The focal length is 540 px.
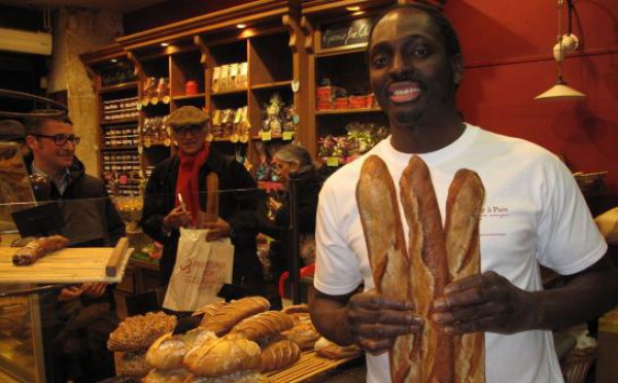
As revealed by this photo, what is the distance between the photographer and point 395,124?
111 centimetres

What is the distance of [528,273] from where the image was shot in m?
1.03

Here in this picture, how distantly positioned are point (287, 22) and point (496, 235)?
3.01 metres

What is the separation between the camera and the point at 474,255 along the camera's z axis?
1.00 m

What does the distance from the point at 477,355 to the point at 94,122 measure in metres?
5.97

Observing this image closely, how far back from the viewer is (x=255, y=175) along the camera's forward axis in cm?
426

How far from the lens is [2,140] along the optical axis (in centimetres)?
175

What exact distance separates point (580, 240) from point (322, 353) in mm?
829

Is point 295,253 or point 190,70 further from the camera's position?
point 190,70

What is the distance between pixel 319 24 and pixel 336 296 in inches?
114

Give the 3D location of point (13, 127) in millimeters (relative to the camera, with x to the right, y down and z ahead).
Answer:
(-907, -198, 1664)

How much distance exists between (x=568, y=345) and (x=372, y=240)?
164 centimetres

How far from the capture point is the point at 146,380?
4.58 ft

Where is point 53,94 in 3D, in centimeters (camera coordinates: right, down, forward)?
(-297, -113, 629)

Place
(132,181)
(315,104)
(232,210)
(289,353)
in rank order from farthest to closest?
(132,181) → (315,104) → (232,210) → (289,353)

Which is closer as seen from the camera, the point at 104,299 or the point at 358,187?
the point at 358,187

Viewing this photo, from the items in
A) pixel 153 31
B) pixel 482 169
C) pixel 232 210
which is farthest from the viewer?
pixel 153 31

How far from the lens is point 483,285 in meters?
0.91

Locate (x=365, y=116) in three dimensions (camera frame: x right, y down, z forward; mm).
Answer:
(401, -534, 3871)

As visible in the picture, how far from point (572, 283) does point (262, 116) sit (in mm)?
3435

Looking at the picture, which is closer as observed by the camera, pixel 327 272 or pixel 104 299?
pixel 327 272

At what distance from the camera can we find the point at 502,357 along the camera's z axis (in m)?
1.01

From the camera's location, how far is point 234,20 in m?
4.05
